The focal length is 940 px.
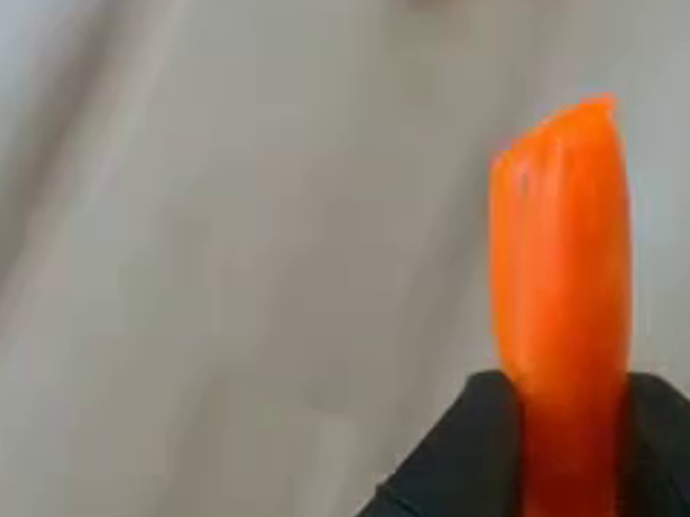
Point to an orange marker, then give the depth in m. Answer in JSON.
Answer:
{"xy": [558, 284], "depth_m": 0.091}

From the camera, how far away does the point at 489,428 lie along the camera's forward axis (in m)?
0.087

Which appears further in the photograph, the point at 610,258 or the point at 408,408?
the point at 408,408

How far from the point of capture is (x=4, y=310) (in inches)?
8.44

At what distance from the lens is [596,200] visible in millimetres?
91

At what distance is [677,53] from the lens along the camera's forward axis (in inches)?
7.56

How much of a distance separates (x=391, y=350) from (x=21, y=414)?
79mm

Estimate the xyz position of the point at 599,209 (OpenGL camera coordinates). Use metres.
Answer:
(0.025, 0.005, -0.091)

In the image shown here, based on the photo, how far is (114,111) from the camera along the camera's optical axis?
0.220m

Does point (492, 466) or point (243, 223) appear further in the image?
point (243, 223)

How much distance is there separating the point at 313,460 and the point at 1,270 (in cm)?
8.2

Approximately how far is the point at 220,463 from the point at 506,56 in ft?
0.343

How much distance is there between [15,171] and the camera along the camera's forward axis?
222mm

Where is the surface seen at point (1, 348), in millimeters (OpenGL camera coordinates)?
(-72, -19, -212)

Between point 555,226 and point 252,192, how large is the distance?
0.406 feet

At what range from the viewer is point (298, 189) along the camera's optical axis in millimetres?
205

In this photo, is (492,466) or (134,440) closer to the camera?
(492,466)

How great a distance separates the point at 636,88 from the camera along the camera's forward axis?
0.193 m
